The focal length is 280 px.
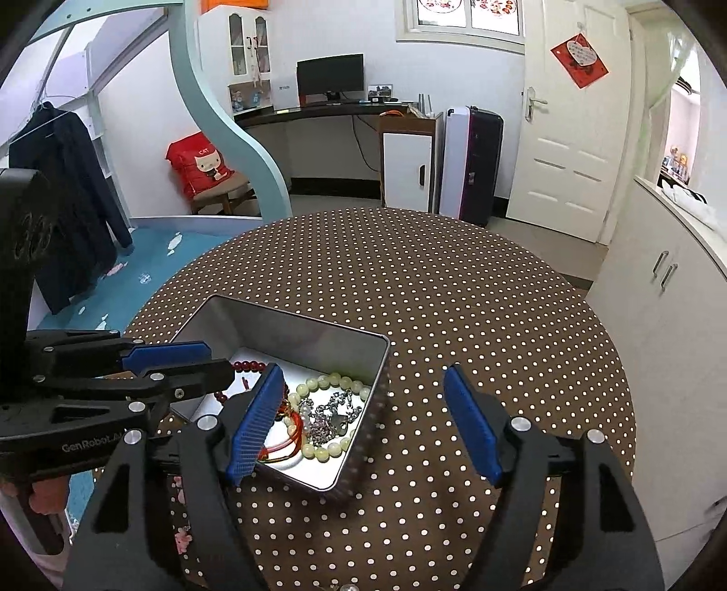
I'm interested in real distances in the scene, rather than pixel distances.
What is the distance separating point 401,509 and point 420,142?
1.498 m

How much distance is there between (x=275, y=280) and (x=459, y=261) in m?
0.218

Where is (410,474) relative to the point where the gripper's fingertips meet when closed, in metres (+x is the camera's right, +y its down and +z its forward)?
(0.030, 0.080, 0.026)

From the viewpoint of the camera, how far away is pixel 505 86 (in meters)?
1.303

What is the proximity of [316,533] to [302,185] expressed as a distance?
257.8 centimetres

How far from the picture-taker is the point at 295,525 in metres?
0.130

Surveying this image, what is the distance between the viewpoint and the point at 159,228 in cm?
106.3

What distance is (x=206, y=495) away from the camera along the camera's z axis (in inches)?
1.76

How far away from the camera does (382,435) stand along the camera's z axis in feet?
0.585

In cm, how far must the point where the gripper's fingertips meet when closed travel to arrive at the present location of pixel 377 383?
1.2

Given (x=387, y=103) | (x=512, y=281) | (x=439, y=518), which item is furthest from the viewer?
(x=387, y=103)

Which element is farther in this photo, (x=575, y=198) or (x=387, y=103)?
(x=575, y=198)

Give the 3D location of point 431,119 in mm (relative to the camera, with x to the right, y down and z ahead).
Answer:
(342, -888, 1177)

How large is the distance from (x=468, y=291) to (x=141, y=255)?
1.267 meters

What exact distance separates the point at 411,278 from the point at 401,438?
0.175 m

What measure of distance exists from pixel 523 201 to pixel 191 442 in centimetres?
220.4

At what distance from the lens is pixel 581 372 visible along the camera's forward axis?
0.194 metres

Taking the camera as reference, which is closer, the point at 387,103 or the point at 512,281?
the point at 512,281

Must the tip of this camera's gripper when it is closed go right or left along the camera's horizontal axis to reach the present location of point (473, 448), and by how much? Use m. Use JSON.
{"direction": "right", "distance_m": 0.035}

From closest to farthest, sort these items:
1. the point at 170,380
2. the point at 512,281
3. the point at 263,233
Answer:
1. the point at 170,380
2. the point at 512,281
3. the point at 263,233

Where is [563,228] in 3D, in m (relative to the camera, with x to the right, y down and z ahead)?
(1.533, -0.520, 1.715)

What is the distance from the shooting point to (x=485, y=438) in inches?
2.80

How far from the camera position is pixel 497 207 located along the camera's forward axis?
6.204 ft

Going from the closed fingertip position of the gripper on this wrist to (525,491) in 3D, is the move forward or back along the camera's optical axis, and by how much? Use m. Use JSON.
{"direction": "back", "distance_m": 0.082}

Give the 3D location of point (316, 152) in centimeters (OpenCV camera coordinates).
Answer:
(-39.3, -120.7, 211.6)

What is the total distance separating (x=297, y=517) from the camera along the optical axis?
5.31 inches
